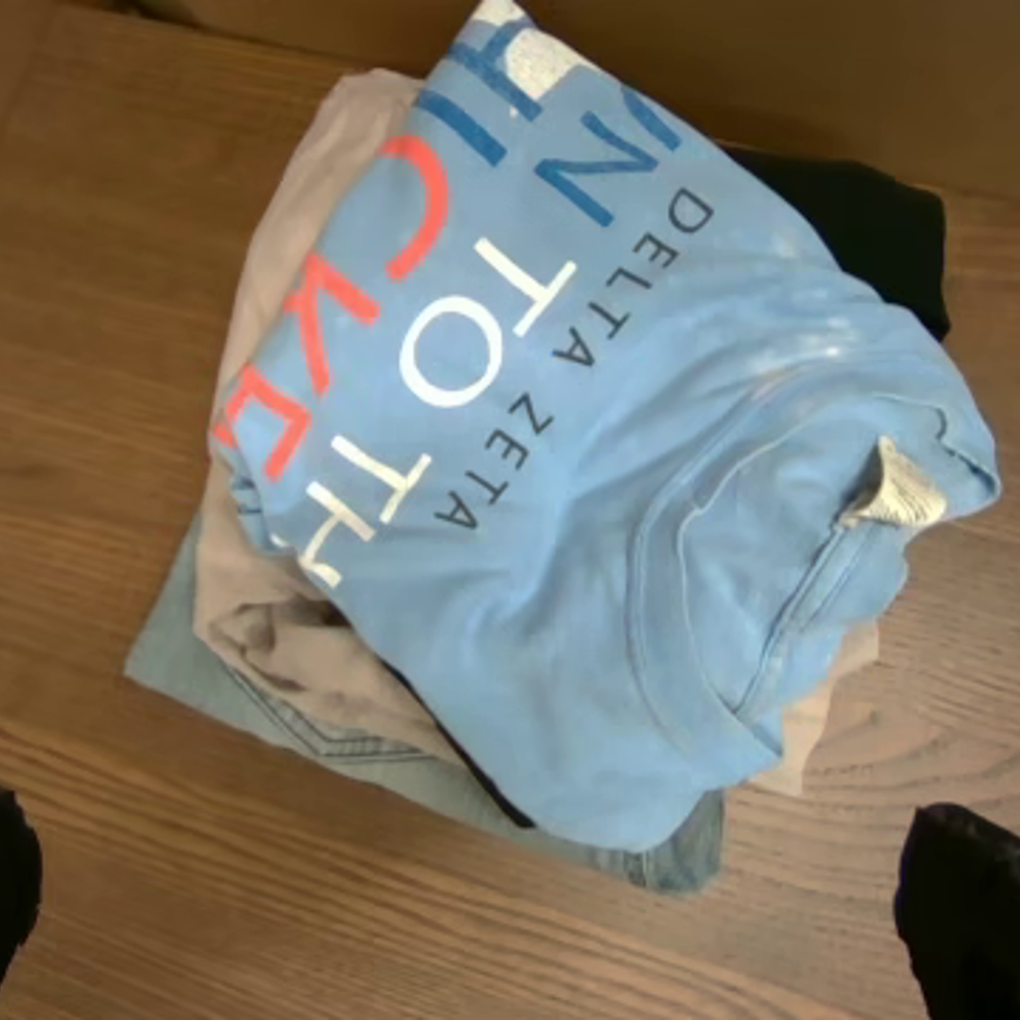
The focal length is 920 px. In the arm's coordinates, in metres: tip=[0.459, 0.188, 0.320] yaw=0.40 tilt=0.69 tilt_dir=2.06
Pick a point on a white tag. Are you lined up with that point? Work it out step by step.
White tag: pixel (908, 505)
Going straight down, the gripper lands at: (513, 759)
Error right in the image ≈ 0.124 m
Error up in the image ≈ 0.079 m
Image right, in the arm's axes = (cos(yaw), sin(yaw)) = (cos(0.40), sin(0.40)) = (0.921, 0.389)
Image up, in the arm's axes = (-sin(yaw), cos(yaw)) = (-0.389, 0.921)
Move = error right · image right + error up · image up = 0.124 · (0.921, 0.389) + 0.079 · (-0.389, 0.921) = (0.083, 0.121) m
New position = tip + move = (0.459, 0.188) + (0.083, 0.121) = (0.542, 0.309) m
Distance to move = √(0.083² + 0.121²) = 0.147 m
Lined up (within 0.02 m)? 0.147 ≥ 0.02, so no
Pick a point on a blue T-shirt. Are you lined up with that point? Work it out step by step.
Blue T-shirt: pixel (599, 440)
Going straight down, the gripper lands at: (513, 759)
Error right in the image ≈ 0.030 m
Error up in the image ≈ 0.107 m
Image right, in the arm's axes = (cos(yaw), sin(yaw)) = (cos(0.40), sin(0.40)) = (0.921, 0.389)
Image up, in the arm's axes = (-sin(yaw), cos(yaw)) = (-0.389, 0.921)
Move = error right · image right + error up · image up = 0.030 · (0.921, 0.389) + 0.107 · (-0.389, 0.921) = (-0.014, 0.110) m
New position = tip + move = (0.459, 0.188) + (-0.014, 0.110) = (0.445, 0.298) m
Distance to move = √((-0.014)² + 0.110²) = 0.111 m
Lined up (within 0.02 m)? 0.111 ≥ 0.02, so no
